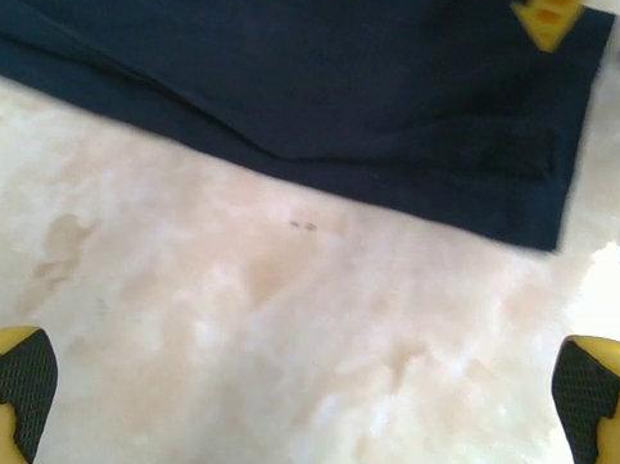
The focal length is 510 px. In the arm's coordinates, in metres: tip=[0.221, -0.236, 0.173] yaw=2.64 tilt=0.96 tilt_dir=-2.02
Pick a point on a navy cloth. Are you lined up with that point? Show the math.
Navy cloth: pixel (394, 89)
Going straight down, the gripper lands at: (327, 413)
Gap right in the picture ≈ 0.044 m
Gap up in the picture ≈ 0.177 m
Picture right, in the arm's axes = (cos(yaw), sin(yaw)) = (cos(2.64), sin(2.64)) = (-0.877, 0.481)
Picture up, in the arm's axes = (-sin(yaw), cos(yaw)) = (-0.481, -0.877)
Move = gap right × picture right + gap up × picture up = 0.044 × (-0.877, 0.481) + 0.177 × (-0.481, -0.877) = (-0.124, -0.134) m
New position = tip + move = (0.221, -0.236) + (-0.124, -0.134) = (0.097, -0.370) m
Distance to move = √((-0.124)² + (-0.134)²) = 0.183 m
Lined up (within 0.02 m)? 0.183 ≥ 0.02, so no
